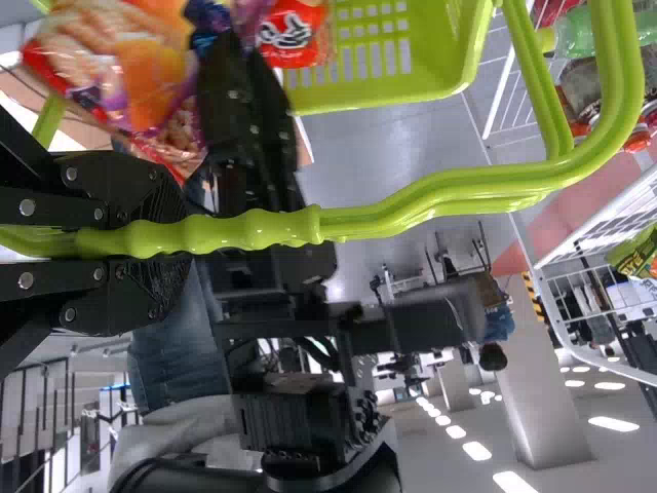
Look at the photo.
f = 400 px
1. Give me the direct distance from the basket handle @ [440, 196] to the spot at [427, 201]. Give it in metres. Answer in a sentence.
The distance separating the basket handle @ [440, 196] and the spot at [427, 201] is roughly 0.006 meters.
2. distance from camera to the basket handle @ [440, 196] in metres? Answer in a sentence.
The range from the camera to the basket handle @ [440, 196] is 0.159 meters.
3. Quick one: the spot at [418, 87] or the spot at [72, 52], which is farther out from the camera? Answer in a sentence.
Comparing the spot at [72, 52] with the spot at [418, 87], the object at greater depth is the spot at [418, 87].
4. Guess how far the spot at [427, 201] is from the lens. Give it in metres. Use a full sentence.
The distance between the camera and the spot at [427, 201] comes out to 0.159 meters.
5. For this image, determine the depth of the spot at [351, 79]. Give it in metres. Answer in a sentence.
In this image, the depth of the spot at [351, 79] is roughly 0.400 meters.
6. How far from the camera would you say the spot at [225, 53] is in metres? Answer in a sentence.
The estimated depth of the spot at [225, 53] from the camera is 0.232 meters.
